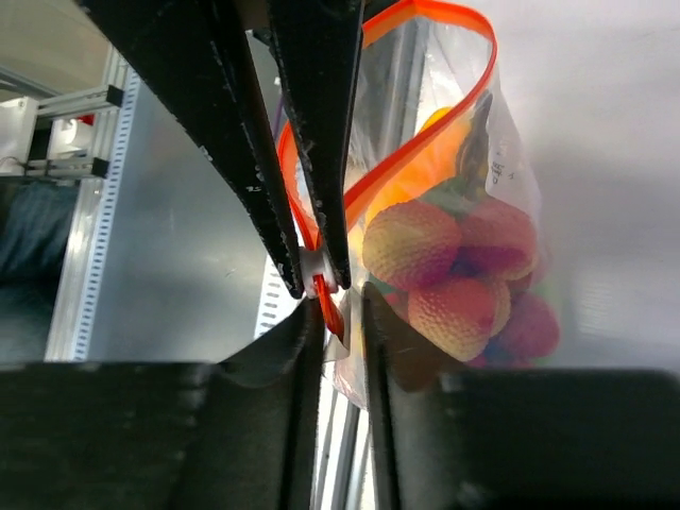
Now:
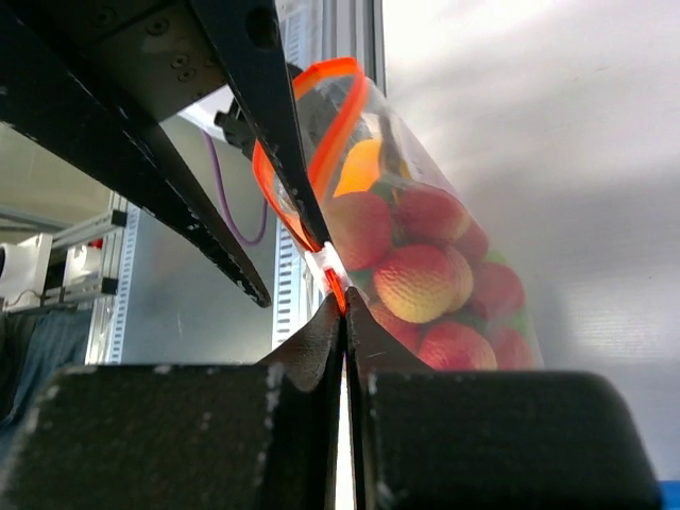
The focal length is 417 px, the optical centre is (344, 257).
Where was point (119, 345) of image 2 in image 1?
[106, 231]
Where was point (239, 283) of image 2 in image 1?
moved
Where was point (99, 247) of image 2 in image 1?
[90, 123]
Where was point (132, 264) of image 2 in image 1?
[126, 148]
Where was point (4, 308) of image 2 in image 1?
out of view
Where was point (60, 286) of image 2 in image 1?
[45, 158]
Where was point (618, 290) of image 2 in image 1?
[628, 267]
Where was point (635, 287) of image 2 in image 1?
[645, 267]
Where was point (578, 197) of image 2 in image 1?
[613, 165]
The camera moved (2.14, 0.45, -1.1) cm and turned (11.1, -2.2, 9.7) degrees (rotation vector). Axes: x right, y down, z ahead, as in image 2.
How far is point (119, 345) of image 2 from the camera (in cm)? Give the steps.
Same point in image 1: (106, 231)
Lens distortion: small
Corrected for the turn = (106, 231) rotated by (-11.1, 2.2, -9.7) degrees = (129, 351)
Shift in x = 129 - 119 = 10 px
Pixels from centre = 129 - 344 = -215 px
Depth = (focal length * move right - pixels from centre * move ahead) / shift = (417 * 2.14 - (-215) * (-1.1)) / 10 = (892.38 - 236.5) / 10 = 655.88 / 10 = 65.6 cm
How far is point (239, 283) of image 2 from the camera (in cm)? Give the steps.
Same point in image 1: it moved, so can't triangulate
Depth ~ 15.4 cm
